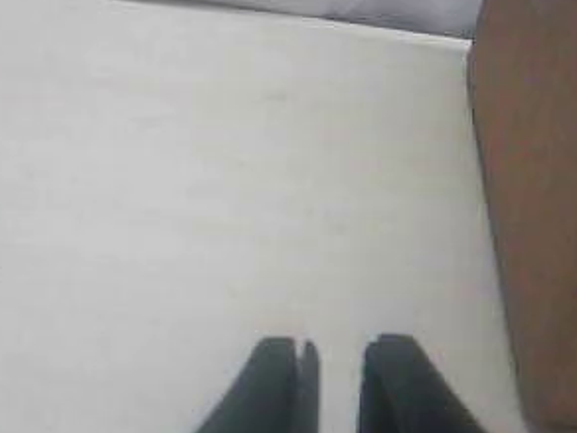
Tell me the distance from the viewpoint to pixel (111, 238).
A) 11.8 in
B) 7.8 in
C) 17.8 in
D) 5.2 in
C) 17.8 in
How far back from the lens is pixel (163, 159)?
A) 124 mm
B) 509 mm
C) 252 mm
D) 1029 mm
B) 509 mm
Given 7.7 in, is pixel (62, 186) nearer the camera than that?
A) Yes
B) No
B) No
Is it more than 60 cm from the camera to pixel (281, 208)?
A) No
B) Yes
A) No
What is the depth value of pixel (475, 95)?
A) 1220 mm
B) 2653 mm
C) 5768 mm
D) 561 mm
D) 561 mm
